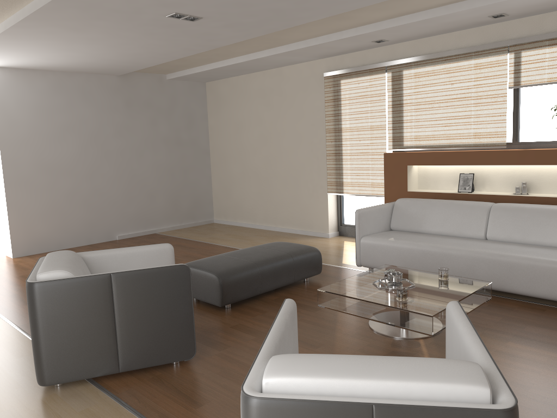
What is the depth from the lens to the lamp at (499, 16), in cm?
470.1
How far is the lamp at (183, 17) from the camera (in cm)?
426.4
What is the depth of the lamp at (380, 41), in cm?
565.1
